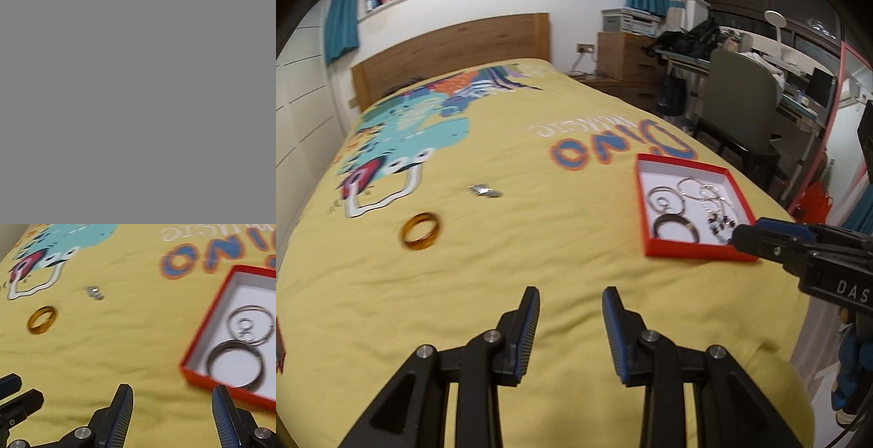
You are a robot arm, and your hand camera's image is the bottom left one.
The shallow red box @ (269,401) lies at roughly 190 millimeters from the camera.
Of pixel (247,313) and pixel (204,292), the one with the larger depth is pixel (204,292).
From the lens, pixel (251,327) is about 285 millimeters away.
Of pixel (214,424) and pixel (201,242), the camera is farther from pixel (201,242).
